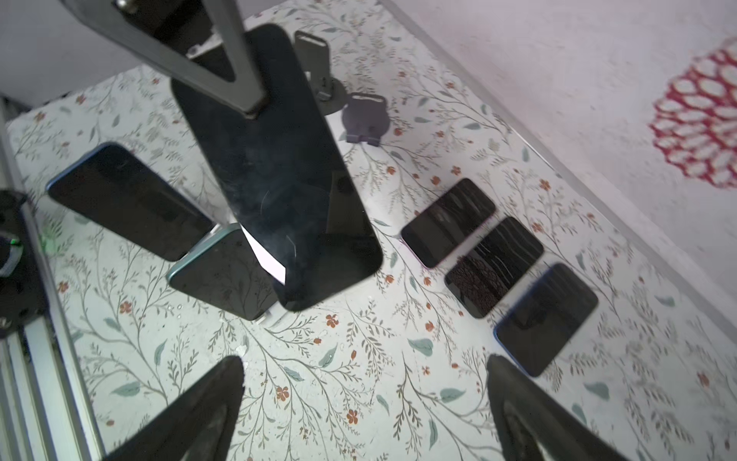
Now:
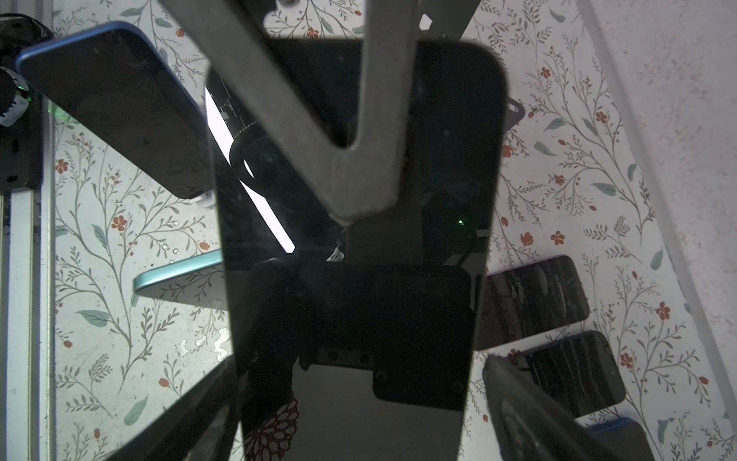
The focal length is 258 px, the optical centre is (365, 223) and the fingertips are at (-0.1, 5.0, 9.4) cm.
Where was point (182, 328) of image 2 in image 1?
[204, 362]
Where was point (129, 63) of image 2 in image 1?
[115, 165]
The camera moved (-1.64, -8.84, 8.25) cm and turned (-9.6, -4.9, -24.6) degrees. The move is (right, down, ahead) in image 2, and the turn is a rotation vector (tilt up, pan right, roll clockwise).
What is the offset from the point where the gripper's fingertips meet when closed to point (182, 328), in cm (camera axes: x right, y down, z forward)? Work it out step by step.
Same point in image 1: (204, 362)
Lens distortion: small
Without the rotation = (204, 362) rotated by (9.6, 4.9, 24.6) degrees = (210, 241)
Parallax in y = 241 - 328 = -87 px
Pixels from centre = 241 - 223 = 18 px
Depth = (focal length × move down - pixels from centre × move ahead) / parallax = (258 × (-8.84) - 18 × 8.25) / (-87) = (-2280.72 - 148.5) / (-87) = -2429.22 / (-87) = 27.9 cm
Right of the camera ≈ -19.9 cm
Down from the camera ≈ 10.7 cm
Offset = (right, down, depth) - fingertips = (-19.9, 10.7, 27.9) - (-0.1, 5.0, 9.4) = (-19.8, 5.7, 18.5) cm
Would closing now pinch that exact spot? no
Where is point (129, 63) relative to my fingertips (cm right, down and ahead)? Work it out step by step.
Same point in image 1: (115, 165)
Lens distortion: small
Without the rotation = (115, 165) rotated by (9.6, 4.9, 24.6) degrees = (190, 26)
Parallax in x = 190 - 129 = 61 px
Pixels from centre = 190 - 365 = -175 px
Depth = (focal length × move right - pixels from centre × move ahead) / parallax = (258 × (-1.64) - (-175) × 8.25) / 61 = (-423.12 - (-1443.75)) / 61 = 1020.63 / 61 = 16.7 cm
Right of the camera ≈ -15.4 cm
Down from the camera ≈ -9.7 cm
Offset = (right, down, depth) - fingertips = (-15.4, -9.7, 16.7) - (-0.1, 5.0, 9.4) = (-15.3, -14.7, 7.3) cm
Would closing now pinch that exact spot? no
